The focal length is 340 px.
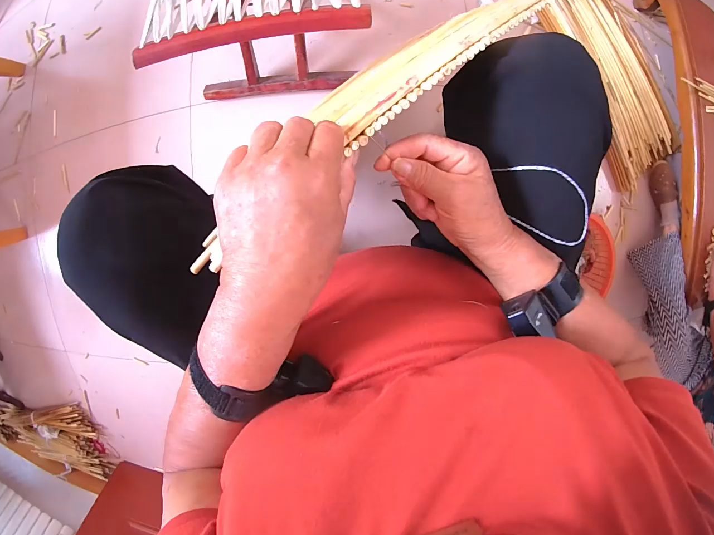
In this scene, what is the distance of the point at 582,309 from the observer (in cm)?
25.8

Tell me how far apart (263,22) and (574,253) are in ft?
1.450

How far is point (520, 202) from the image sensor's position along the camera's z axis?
0.913ft

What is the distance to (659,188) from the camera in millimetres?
618

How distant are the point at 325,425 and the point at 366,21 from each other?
1.327 ft

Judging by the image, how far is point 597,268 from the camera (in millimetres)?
672

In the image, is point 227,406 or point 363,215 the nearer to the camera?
point 227,406

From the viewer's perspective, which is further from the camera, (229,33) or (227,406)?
(229,33)

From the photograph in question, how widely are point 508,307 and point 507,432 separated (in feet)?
0.374

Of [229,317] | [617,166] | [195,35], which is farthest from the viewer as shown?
[617,166]

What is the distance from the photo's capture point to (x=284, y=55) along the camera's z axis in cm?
58.4

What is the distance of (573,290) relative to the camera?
25.7cm

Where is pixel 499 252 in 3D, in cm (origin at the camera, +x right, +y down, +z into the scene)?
(11.5, -1.1, 26.2)

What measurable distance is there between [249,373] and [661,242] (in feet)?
3.172

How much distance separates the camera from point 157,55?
317 mm

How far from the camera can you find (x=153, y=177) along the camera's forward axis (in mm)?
309

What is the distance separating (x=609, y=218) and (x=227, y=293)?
0.873 m

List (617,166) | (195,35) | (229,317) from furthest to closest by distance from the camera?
(617,166)
(195,35)
(229,317)

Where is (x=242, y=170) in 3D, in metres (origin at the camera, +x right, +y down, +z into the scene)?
(-0.065, -0.054, 0.181)

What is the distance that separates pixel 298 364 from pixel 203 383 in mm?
76

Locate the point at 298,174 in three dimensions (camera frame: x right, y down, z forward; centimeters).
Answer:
(-3.1, -4.9, 17.5)

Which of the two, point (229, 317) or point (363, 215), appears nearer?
point (229, 317)

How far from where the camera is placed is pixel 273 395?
23.5 cm
